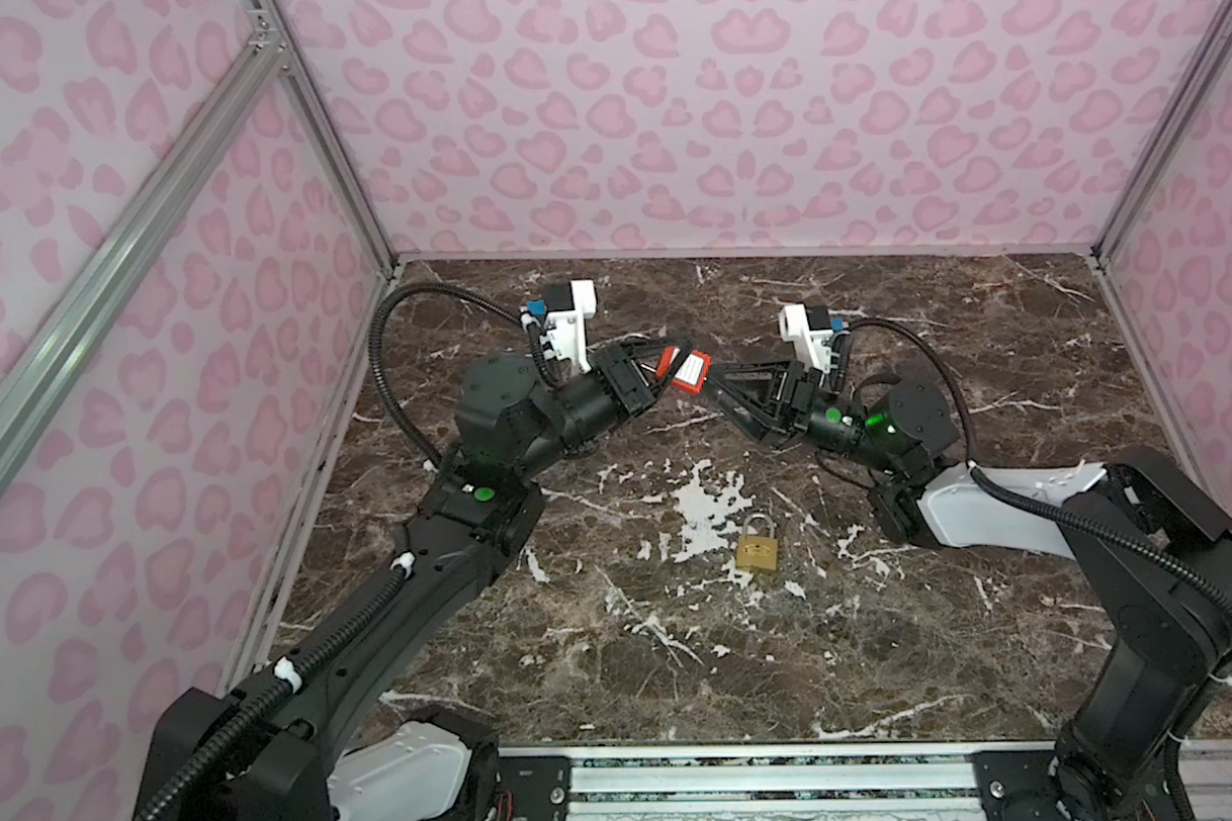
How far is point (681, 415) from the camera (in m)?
1.037
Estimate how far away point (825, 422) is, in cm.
72.1
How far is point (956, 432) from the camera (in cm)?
66.3
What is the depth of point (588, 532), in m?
0.931
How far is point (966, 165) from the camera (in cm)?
114.7
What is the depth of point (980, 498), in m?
0.619
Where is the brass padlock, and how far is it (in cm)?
(763, 554), 89.6 cm
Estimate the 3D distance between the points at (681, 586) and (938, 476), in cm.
35.1
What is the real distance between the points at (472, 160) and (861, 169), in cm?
58.3
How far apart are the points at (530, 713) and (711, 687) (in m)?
0.194
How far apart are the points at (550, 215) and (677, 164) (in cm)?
22.7
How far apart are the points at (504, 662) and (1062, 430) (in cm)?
76.4
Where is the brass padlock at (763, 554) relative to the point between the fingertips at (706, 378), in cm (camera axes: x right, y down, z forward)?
6.7, 22.0, 14.9
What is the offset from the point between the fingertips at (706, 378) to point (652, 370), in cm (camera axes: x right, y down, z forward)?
-5.0, -1.0, -3.5
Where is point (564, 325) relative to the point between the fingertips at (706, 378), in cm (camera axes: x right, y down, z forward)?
-13.0, -5.3, -4.9
